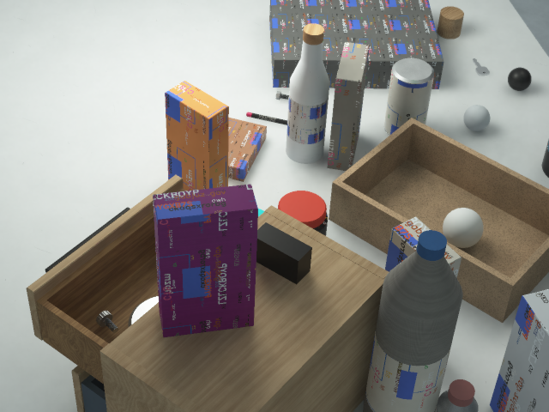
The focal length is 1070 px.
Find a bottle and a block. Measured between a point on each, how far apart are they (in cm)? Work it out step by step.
Bottle: pixel (413, 330), depth: about 116.0 cm
Block: pixel (283, 253), depth: about 118.2 cm
Offset across the image: about 16.4 cm
Depth offset = 118.2 - 116.0 = 2.2 cm
Straight-line distance = sqrt(offset across the image^2 + depth offset^2) = sqrt(16.4^2 + 2.2^2) = 16.5 cm
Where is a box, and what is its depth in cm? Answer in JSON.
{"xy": [196, 137], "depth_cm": 151.2}
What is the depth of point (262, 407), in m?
1.077
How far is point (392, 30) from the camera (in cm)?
185.0
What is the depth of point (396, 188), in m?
1.639
